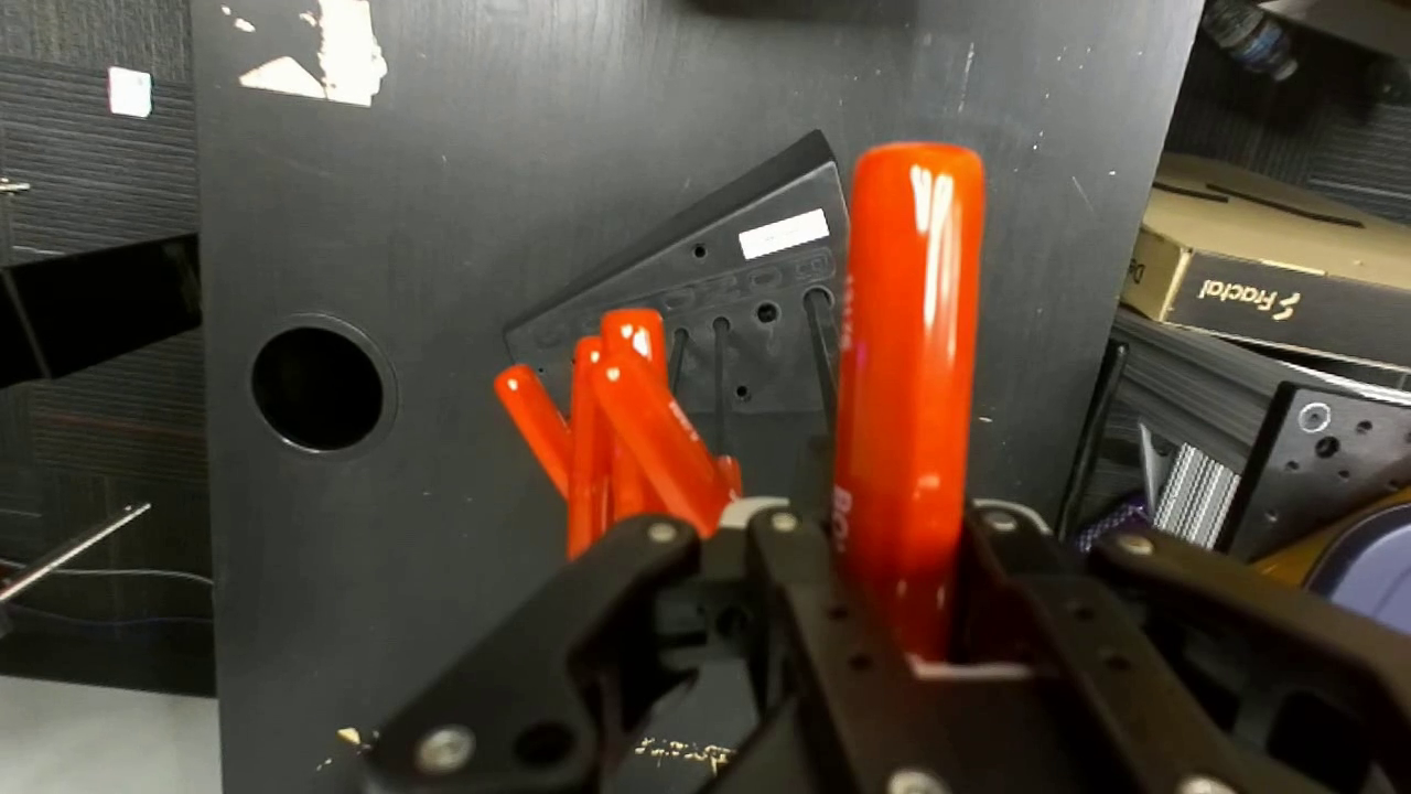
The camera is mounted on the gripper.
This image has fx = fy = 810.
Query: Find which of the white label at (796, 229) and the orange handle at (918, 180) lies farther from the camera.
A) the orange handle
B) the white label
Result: B
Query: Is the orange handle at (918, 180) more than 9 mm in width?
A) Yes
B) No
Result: A
